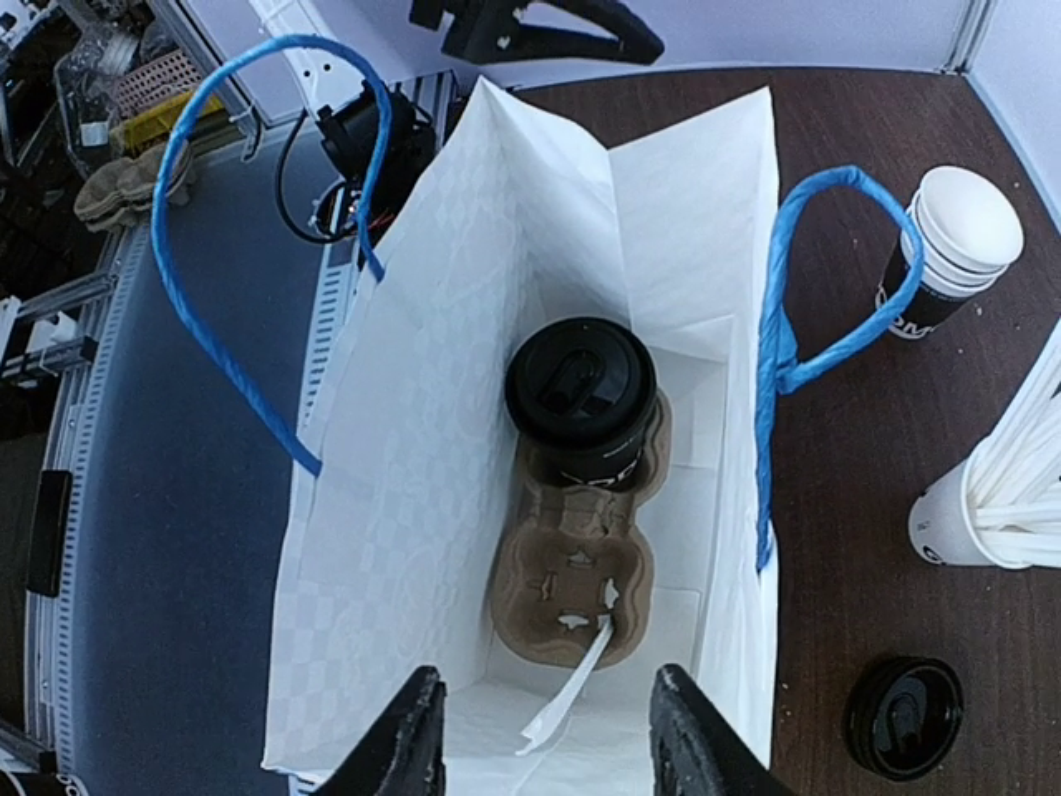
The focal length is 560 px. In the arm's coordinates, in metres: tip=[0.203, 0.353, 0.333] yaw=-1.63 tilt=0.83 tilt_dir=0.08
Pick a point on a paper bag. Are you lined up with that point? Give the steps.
Paper bag: at (532, 224)
Spot straight below the gripper: (611, 642)
Error right in the image ≈ -0.024 m
Error up in the image ≈ 0.216 m
Image right, in the arm's axes = (cos(yaw), sin(yaw)) = (cos(-1.63), sin(-1.63)) = (-0.059, -0.998)
Image up, in the arm's axes = (-sin(yaw), cos(yaw)) = (0.998, -0.059)
Move = error right · image right + error up · image up = -0.024 · (-0.059, -0.998) + 0.216 · (0.998, -0.059) = (0.217, 0.011) m
New position = tip + move = (0.203, 0.353) + (0.217, 0.011) = (0.420, 0.364) m
Length of the move = √(0.217² + 0.011²) = 0.217 m
Lined up (within 0.02 m)? 0.217 ≥ 0.02, so no
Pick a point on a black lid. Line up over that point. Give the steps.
Black lid: at (904, 708)
Spot straight below the gripper: (611, 642)
Error right in the image ≈ 0.210 m
Error up in the image ≈ -0.075 m
Image right, in the arm's axes = (cos(yaw), sin(yaw)) = (cos(-1.63), sin(-1.63)) = (-0.059, -0.998)
Image up, in the arm's axes = (-sin(yaw), cos(yaw)) = (0.998, -0.059)
Move = error right · image right + error up · image up = 0.210 · (-0.059, -0.998) + (-0.075) · (0.998, -0.059) = (-0.087, -0.205) m
New position = tip + move = (0.203, 0.353) + (-0.087, -0.205) = (0.116, 0.148) m
Length of the move = √((-0.087)² + (-0.205)²) = 0.223 m
Already lined up (within 0.02 m)? 0.223 ≥ 0.02, so no
